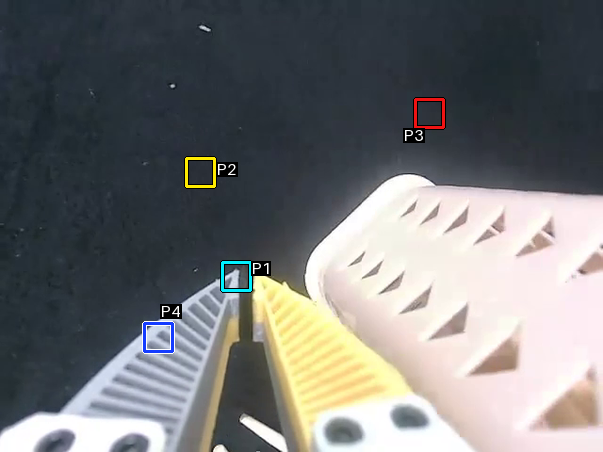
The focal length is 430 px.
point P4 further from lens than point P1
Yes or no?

No

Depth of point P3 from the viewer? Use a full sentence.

Point P3 sits 0.179m from the camera.

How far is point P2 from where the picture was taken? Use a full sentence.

Looking through the camera, point P2 is about 0.170m away.

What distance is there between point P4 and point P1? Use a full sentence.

A string stretched from point P4 to point P1 would measure 0.037m.

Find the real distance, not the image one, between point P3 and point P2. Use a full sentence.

The real-world distance between point P3 and point P2 is approximately 0.097m.

